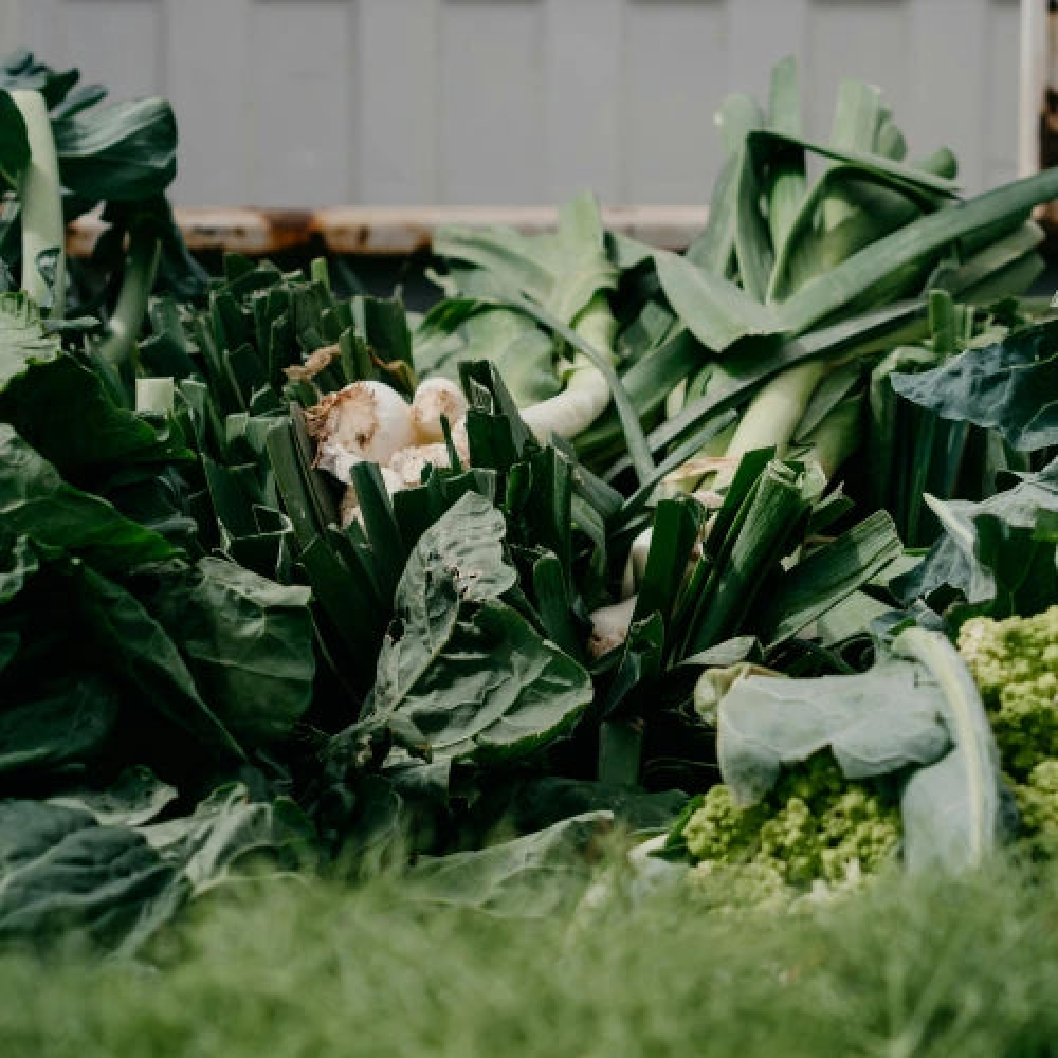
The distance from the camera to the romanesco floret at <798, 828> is 1.1 meters.
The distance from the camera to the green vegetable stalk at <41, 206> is 1.6 meters.
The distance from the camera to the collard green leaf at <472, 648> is 1.3 meters.
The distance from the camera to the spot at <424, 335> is 1.8 meters.
